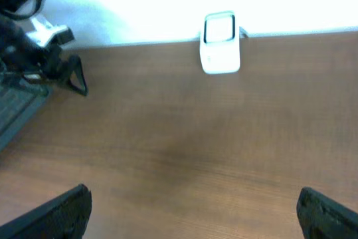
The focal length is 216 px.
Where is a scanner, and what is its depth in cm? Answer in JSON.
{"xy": [220, 42], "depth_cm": 49.0}
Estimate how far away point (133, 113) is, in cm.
51.2
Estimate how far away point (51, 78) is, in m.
0.348
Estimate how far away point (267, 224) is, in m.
0.308
